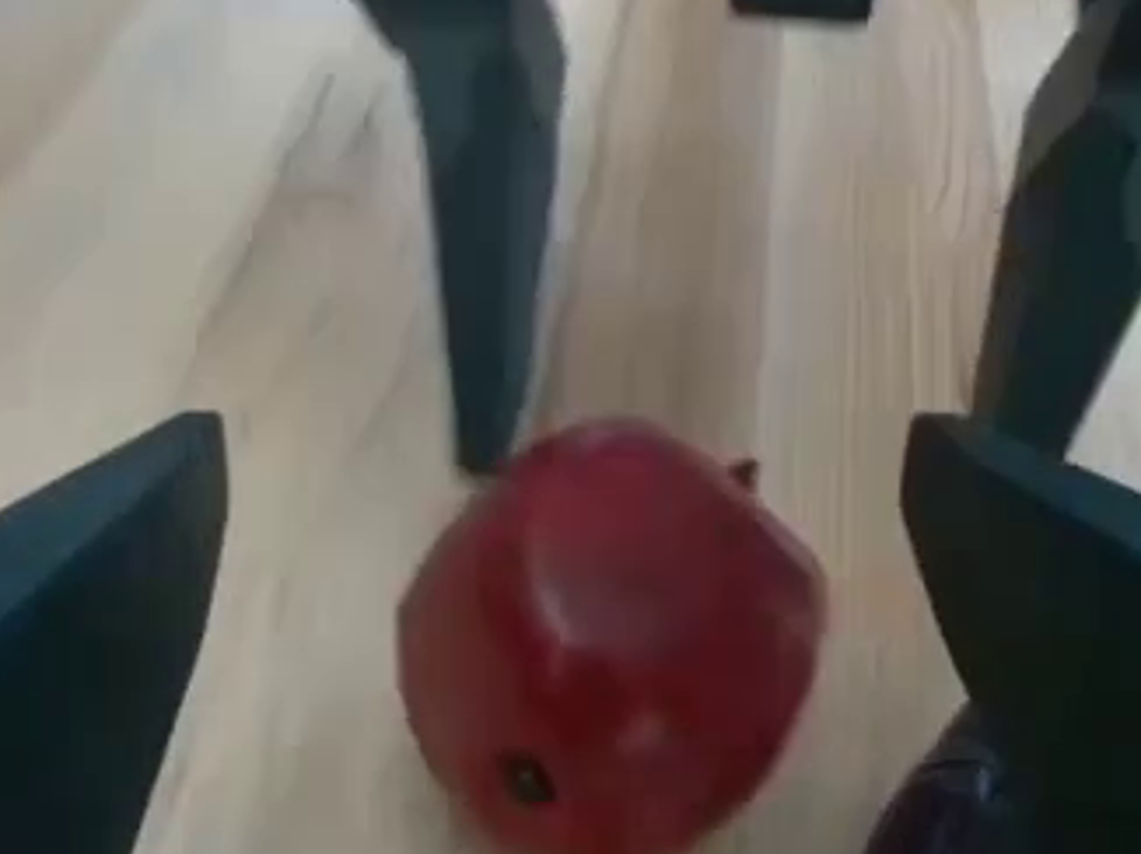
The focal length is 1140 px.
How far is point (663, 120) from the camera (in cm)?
22.0
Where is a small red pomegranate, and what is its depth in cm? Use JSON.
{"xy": [610, 610], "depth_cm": 10.9}
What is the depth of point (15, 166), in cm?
19.6
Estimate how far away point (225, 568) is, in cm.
15.2
